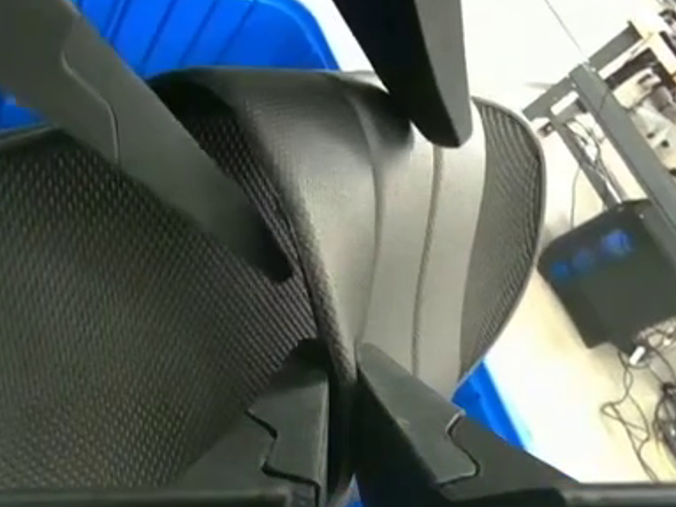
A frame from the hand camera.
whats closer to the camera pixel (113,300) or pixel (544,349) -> Pixel (113,300)
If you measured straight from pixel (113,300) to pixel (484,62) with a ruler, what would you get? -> 3538 mm
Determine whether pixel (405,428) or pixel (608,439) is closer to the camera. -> Pixel (405,428)
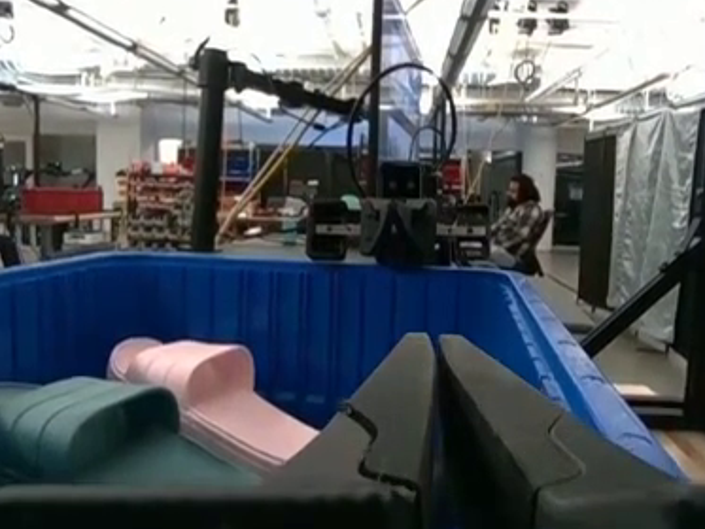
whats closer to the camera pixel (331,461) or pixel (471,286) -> Pixel (331,461)
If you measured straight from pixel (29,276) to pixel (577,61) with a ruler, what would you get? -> 5231 mm
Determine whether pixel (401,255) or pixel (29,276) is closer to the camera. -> Pixel (29,276)
